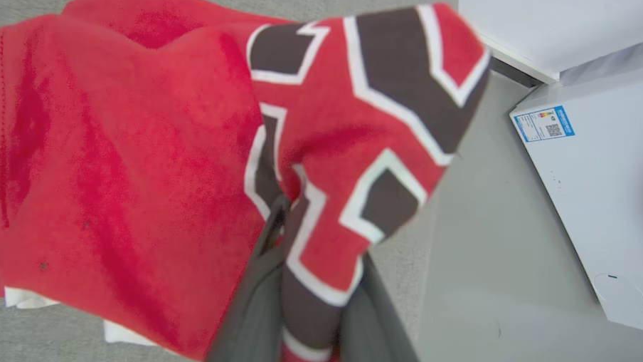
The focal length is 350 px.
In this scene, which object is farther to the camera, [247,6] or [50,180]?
[247,6]

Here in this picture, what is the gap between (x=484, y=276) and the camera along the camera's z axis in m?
0.78

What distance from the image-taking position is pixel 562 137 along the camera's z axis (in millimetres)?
749

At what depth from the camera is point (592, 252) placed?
0.84 m

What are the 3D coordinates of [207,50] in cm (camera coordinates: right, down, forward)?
(-3.6, -4.1, 10.8)

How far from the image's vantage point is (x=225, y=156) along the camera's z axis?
0.11 m

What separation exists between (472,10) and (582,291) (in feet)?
2.46

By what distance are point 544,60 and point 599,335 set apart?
2.393 feet

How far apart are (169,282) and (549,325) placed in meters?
1.00

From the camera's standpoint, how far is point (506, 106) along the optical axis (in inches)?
33.80

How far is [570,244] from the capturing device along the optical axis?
89.1 cm

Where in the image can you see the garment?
[120,157]

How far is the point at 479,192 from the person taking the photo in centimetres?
78.0

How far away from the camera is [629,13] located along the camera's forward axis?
0.59m

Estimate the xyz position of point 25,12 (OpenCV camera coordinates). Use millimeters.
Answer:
(-154, -88, 170)

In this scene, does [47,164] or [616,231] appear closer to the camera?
[47,164]
